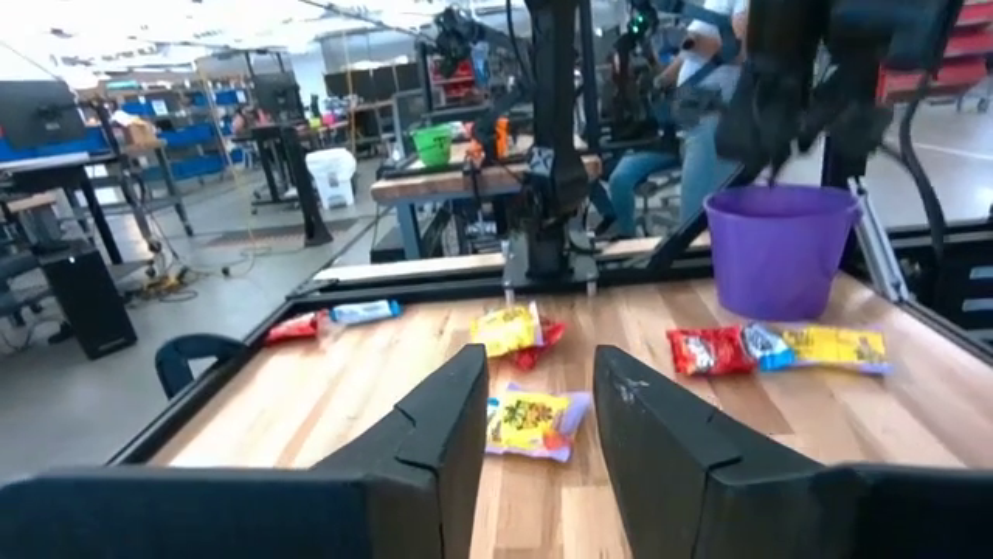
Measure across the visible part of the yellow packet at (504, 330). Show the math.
Physical size ≈ 7.8 cm
Opposite edges: (472, 339), (539, 322)
Size in the image = √((539 - 472)² + (339 - 322)²) = 69 px
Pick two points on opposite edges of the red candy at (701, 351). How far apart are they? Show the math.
Physical size ≈ 6.7 cm
Opposite edges: (672, 353), (746, 349)
Size in the image = √((746 - 672)² + (353 - 349)²) = 74 px
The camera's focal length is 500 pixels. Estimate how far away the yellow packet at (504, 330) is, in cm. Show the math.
Depth = focal length · physical size / size in the image = 500 · 7.8 / 69 = 56.5 cm
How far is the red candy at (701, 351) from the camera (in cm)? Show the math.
Depth = focal length · physical size / size in the image = 500 · 6.7 / 74 = 45.3 cm
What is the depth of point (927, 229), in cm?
64.4
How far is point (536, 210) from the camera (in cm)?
63.3
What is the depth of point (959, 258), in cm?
60.6
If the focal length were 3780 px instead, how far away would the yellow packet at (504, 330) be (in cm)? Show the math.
Depth = focal length · physical size / size in the image = 3780 · 7.8 / 69 = 427.3 cm
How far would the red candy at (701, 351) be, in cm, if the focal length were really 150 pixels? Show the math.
Depth = focal length · physical size / size in the image = 150 · 6.7 / 74 = 13.6 cm
